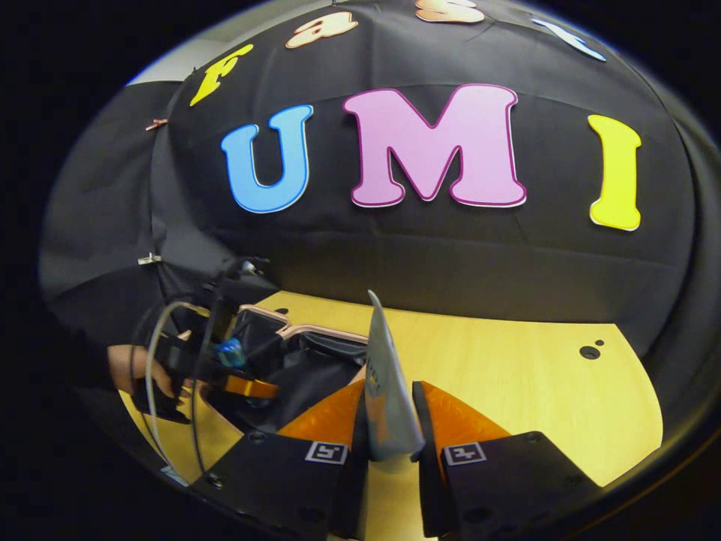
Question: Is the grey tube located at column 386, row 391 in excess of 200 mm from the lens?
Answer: no

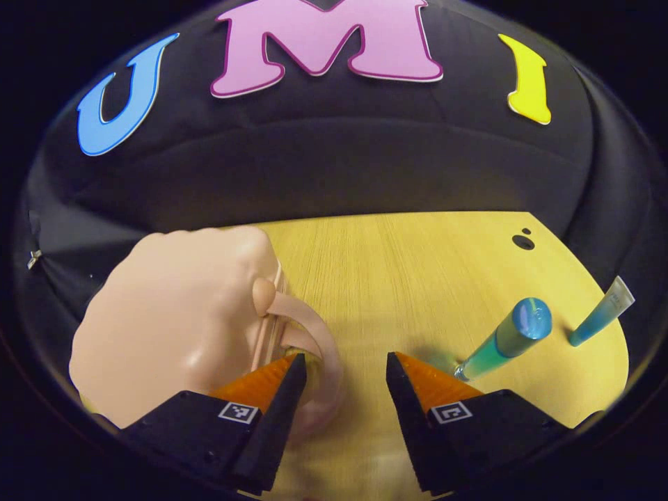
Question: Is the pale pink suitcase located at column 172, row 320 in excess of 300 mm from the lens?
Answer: no

